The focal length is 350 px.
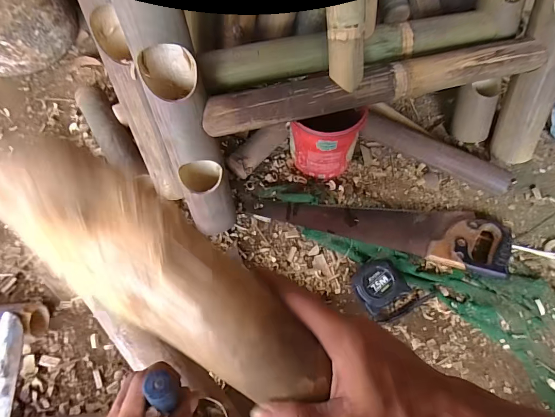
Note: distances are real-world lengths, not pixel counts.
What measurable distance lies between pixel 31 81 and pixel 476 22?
0.939 m

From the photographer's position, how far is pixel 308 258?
66.2 centimetres

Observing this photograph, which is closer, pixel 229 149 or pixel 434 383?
pixel 434 383

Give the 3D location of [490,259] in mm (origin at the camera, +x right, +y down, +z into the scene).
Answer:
(389, 93, 623)

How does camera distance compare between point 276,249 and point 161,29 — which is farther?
point 276,249

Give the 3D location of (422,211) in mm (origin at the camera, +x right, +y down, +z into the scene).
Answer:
(294, 7, 697)

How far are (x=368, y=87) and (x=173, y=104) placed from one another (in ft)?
0.949

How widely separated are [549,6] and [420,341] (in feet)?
1.888

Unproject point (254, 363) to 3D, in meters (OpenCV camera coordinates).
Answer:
(-0.014, 0.099, 0.224)

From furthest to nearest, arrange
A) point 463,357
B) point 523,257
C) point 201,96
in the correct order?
point 523,257 → point 463,357 → point 201,96

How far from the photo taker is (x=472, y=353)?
1.960 feet

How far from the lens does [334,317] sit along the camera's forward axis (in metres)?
0.232

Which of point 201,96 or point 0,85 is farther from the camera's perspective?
point 0,85

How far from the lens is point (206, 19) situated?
0.679 metres

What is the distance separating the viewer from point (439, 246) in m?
0.634

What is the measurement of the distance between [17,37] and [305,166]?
0.660m

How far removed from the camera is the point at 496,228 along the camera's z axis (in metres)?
0.659

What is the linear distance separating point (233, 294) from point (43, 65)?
0.876 m

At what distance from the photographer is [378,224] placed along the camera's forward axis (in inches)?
26.25

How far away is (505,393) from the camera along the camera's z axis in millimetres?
571

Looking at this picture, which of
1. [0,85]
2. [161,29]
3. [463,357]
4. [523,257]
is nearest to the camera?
[161,29]

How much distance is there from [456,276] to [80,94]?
0.828m

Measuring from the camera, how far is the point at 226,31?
0.700 meters
